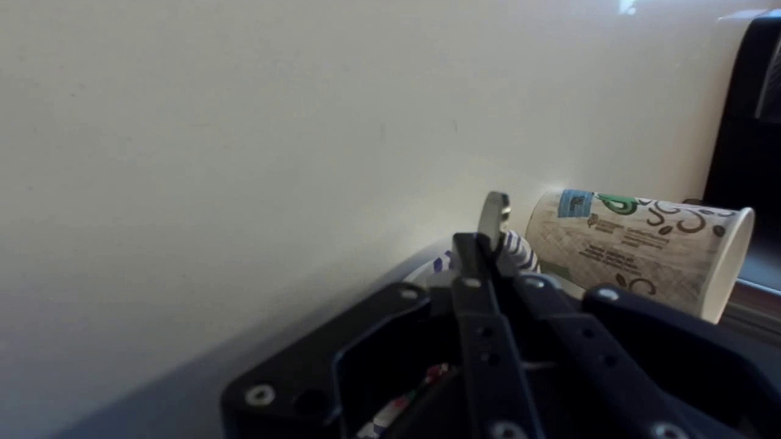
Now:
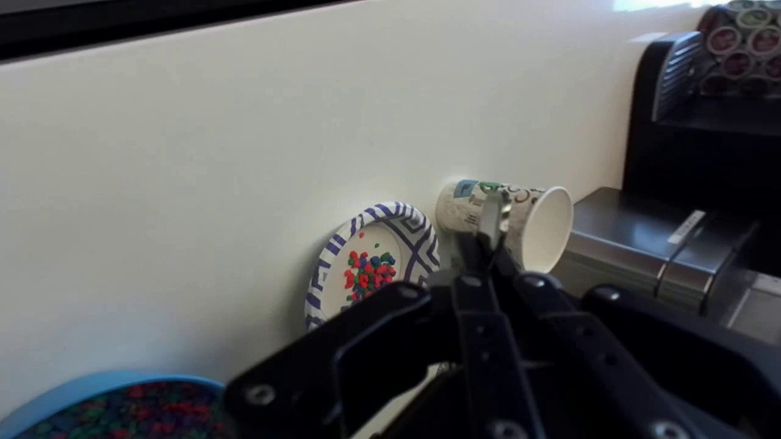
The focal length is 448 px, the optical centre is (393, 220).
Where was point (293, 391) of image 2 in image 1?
on the gripper
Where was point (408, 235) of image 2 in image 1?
hidden
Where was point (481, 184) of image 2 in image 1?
[602, 198]
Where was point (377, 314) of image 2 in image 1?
on the gripper
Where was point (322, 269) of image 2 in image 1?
hidden
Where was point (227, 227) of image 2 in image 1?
[210, 281]
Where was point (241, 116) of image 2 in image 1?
[244, 62]
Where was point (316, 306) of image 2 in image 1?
hidden
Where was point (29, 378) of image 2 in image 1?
out of view
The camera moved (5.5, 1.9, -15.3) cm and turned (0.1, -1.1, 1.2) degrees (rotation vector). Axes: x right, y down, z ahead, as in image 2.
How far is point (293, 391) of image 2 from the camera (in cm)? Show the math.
Match in image 1: it moves with the camera, so can't triangulate
Depth: about 8.6 cm
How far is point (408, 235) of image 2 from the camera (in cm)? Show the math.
Match in image 1: hidden, so can't triangulate
Depth: about 42.4 cm
